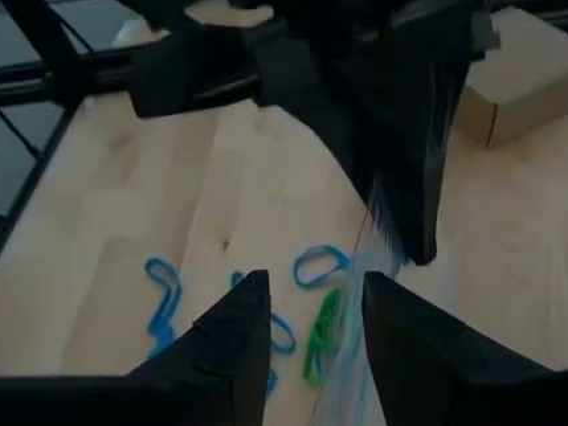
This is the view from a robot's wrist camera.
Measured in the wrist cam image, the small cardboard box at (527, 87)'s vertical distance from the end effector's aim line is 3.3 cm up.
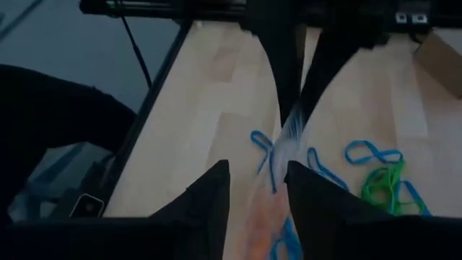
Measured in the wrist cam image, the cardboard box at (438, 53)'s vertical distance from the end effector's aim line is 4.1 cm up.
